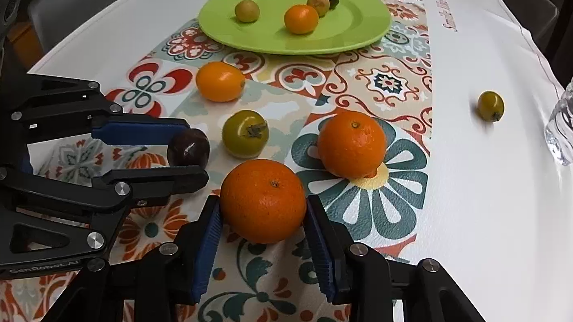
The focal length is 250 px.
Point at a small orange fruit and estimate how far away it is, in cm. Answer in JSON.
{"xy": [219, 81], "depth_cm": 17.3}
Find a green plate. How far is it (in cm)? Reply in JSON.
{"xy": [360, 21], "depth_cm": 24.0}
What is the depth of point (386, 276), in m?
0.060
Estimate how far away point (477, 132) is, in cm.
15.3
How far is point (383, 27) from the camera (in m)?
0.214
